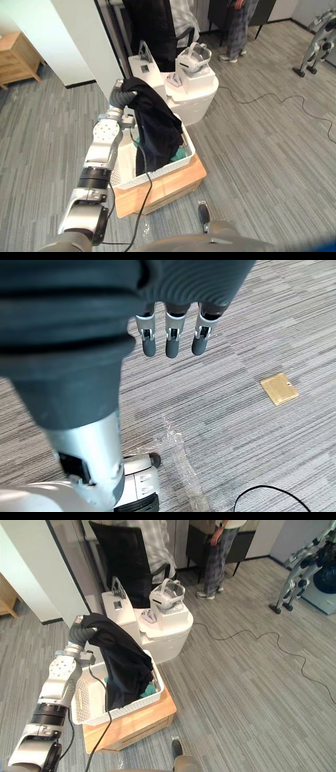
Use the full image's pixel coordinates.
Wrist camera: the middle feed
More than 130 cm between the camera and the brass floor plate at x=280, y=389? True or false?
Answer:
False.
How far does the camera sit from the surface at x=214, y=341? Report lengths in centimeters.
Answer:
82.1 cm.
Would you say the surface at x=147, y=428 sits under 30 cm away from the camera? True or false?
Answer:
False.
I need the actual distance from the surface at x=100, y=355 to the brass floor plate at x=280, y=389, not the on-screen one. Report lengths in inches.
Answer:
33.8 in.
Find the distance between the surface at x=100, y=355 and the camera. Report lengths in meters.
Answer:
0.076 m.
